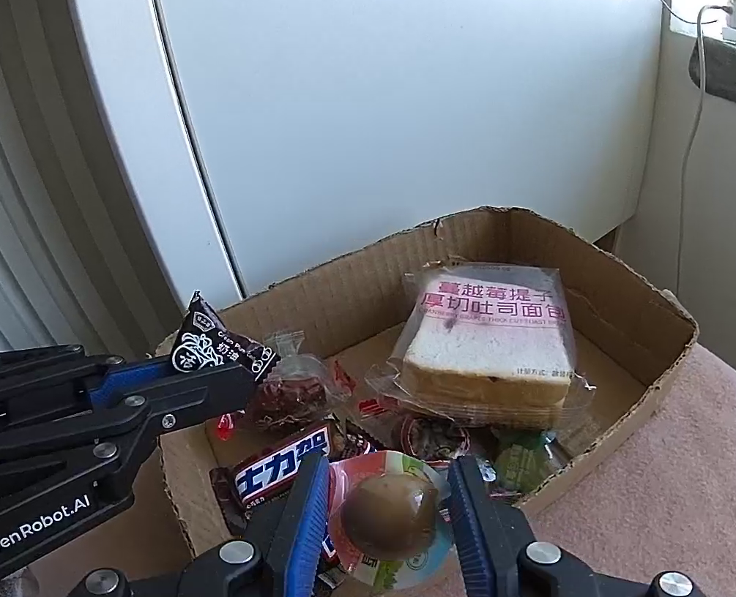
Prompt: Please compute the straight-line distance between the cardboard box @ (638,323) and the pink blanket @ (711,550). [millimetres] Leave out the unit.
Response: 139

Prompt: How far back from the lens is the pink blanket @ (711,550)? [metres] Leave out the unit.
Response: 0.151

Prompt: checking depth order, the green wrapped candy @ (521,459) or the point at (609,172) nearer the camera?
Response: green wrapped candy @ (521,459)

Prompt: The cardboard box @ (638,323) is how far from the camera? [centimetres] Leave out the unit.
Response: 23.4

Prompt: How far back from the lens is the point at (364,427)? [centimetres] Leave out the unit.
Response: 21.8

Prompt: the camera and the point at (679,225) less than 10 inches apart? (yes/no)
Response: no

